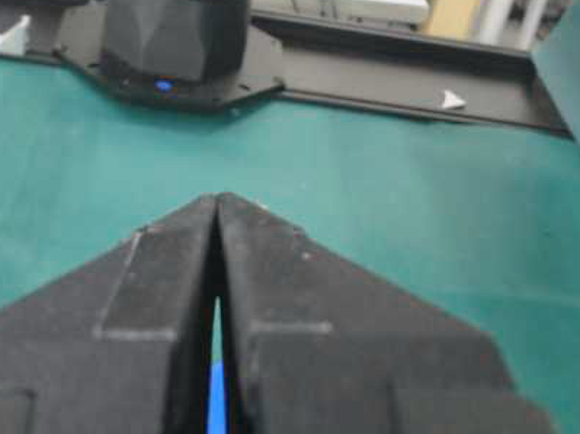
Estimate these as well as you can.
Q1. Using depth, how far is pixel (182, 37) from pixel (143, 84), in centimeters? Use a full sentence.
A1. Pixel (143, 84) lies at a distance from pixel (182, 37) of about 5.0 cm.

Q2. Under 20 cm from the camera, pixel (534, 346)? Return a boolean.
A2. False

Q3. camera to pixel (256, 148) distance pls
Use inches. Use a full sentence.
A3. Pixel (256, 148) is at a depth of 29.4 in.

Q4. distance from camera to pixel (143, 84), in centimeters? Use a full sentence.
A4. The camera is separated from pixel (143, 84) by 75.2 cm.

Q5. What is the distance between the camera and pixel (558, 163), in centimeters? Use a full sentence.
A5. Seen from the camera, pixel (558, 163) lies at a depth of 83.4 cm.

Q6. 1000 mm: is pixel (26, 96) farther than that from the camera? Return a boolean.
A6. False

